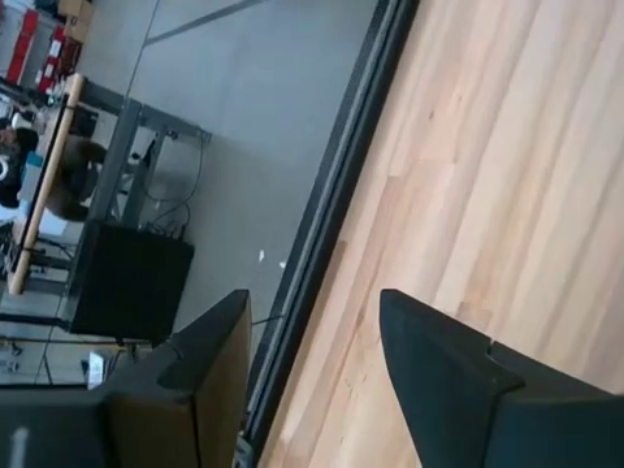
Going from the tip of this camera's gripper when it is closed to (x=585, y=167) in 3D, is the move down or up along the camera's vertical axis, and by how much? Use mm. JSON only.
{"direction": "up", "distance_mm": 67}

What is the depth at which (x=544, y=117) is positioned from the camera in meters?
0.336

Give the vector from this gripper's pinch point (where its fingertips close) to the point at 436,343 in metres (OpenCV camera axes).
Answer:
(0.020, -0.001, -0.034)

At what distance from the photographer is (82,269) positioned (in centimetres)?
217.0

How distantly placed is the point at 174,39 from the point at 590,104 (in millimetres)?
4038

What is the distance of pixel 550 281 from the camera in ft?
0.999

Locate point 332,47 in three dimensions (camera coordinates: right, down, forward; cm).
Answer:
(9.2, -88.8, 201.7)

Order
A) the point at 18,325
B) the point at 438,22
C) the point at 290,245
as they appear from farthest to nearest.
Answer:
1. the point at 18,325
2. the point at 290,245
3. the point at 438,22

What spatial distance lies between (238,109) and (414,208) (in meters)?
2.323

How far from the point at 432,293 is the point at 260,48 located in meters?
2.497

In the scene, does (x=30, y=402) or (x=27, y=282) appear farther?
(x=27, y=282)

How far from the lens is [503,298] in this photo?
12.77 inches

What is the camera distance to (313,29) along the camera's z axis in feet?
7.102

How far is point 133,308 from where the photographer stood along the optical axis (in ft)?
7.498

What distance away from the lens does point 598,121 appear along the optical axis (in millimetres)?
308

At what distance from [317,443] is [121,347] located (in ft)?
7.975

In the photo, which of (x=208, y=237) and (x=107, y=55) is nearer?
(x=208, y=237)

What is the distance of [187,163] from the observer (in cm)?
288.8

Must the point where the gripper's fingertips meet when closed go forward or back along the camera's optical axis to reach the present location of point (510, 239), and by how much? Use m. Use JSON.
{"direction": "forward", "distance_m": 0.221}

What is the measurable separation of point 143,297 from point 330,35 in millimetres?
1706

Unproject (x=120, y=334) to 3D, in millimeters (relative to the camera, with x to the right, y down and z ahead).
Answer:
(-1059, 556, 2237)

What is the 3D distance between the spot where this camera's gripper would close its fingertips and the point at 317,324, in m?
0.352

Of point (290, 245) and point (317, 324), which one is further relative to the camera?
point (290, 245)

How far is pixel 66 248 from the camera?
2.751 m

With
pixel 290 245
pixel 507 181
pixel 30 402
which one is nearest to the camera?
pixel 30 402

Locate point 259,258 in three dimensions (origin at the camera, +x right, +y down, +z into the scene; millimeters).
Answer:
(-258, 116, 2025)

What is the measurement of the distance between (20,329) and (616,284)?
10.182ft
